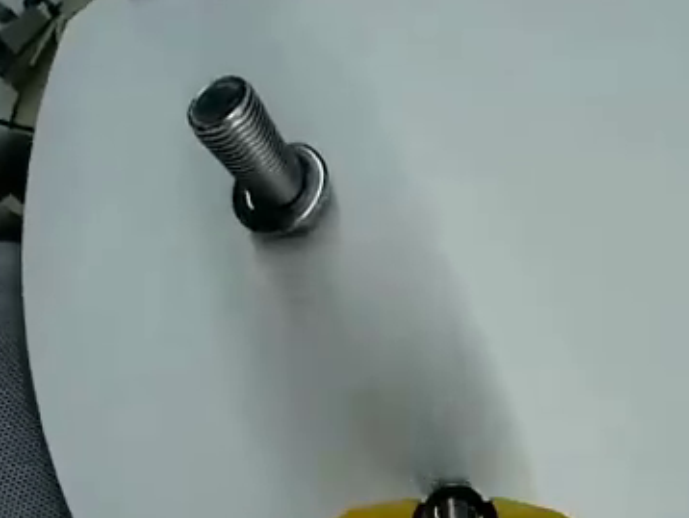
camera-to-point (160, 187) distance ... 7.1 inches
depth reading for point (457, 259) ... 5.5 inches
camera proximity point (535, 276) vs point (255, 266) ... Point (535, 276)
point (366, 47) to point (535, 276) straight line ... 5.2 inches
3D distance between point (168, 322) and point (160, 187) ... 2.5 inches
